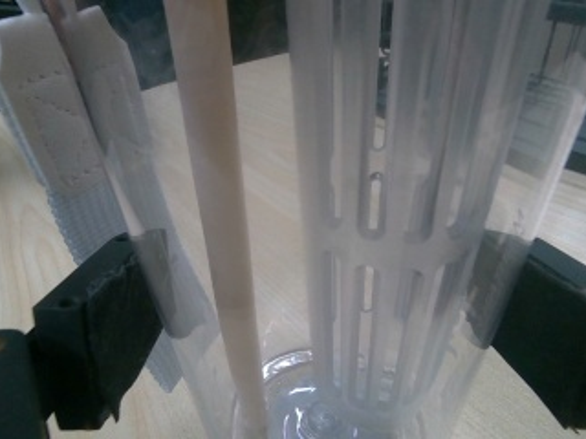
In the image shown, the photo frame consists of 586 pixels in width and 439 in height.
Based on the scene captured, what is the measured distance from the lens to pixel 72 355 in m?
0.063

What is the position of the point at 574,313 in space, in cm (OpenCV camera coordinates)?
(4.8, 1.6, 6.8)

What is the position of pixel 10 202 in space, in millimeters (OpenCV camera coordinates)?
(-196, -12, 269)

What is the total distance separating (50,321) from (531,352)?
3.39 inches

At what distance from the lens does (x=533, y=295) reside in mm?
76

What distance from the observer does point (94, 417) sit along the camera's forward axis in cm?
6.6

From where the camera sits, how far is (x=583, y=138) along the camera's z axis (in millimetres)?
265

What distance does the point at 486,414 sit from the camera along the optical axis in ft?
0.458

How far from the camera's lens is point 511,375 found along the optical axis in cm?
15.1

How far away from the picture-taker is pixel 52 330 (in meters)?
0.061

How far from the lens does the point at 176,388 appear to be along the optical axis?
0.152 meters

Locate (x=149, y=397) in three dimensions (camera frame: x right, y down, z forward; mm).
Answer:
(-55, 68, 149)

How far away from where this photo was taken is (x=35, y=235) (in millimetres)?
236
